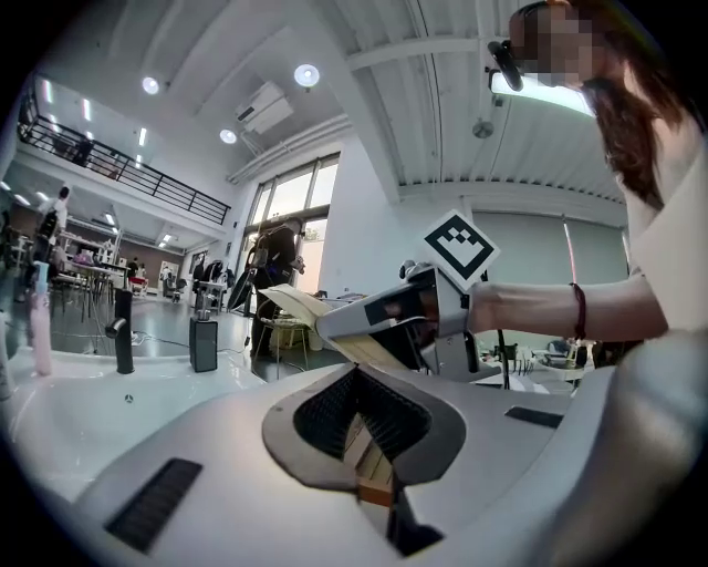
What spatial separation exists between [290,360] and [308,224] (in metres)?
2.93

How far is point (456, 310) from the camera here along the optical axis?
0.393ft

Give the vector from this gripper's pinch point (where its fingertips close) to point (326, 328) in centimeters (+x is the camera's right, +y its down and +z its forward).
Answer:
(-3.6, -0.7, 4.9)

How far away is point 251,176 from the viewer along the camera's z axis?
15.374 feet

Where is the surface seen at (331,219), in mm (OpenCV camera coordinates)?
(-438, -1119, 2931)

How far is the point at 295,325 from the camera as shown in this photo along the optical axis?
4.418ft

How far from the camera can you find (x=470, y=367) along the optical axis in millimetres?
132

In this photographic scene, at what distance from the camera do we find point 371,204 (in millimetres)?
2653

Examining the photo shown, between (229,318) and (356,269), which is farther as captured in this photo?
(229,318)

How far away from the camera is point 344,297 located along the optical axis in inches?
79.77

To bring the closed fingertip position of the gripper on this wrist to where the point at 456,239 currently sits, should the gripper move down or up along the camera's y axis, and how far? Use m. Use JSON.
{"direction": "up", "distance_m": 0.091}

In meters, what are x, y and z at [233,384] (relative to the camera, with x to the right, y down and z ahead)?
(-0.277, 0.237, 0.296)

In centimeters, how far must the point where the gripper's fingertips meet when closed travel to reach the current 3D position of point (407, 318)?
5.6

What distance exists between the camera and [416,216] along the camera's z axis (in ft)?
7.61

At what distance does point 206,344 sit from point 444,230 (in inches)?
20.33

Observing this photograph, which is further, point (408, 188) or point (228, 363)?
point (408, 188)

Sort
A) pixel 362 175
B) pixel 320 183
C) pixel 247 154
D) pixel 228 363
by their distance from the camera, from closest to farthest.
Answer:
1. pixel 228 363
2. pixel 362 175
3. pixel 320 183
4. pixel 247 154

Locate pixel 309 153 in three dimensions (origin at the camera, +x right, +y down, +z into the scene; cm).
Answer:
(-122.7, -339.8, 373.7)

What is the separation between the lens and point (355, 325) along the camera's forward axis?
0.490 feet

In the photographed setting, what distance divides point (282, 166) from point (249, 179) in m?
1.71

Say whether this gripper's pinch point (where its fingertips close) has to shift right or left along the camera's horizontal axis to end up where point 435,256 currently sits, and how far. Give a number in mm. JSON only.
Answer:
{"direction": "right", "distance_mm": 59}

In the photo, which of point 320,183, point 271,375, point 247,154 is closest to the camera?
point 271,375

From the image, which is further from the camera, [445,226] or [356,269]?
[356,269]

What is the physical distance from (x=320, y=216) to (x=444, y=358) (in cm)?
372.1

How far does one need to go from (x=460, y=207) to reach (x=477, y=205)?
1.065 feet

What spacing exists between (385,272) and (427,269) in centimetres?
229.2

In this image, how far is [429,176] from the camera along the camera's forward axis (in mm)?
2110
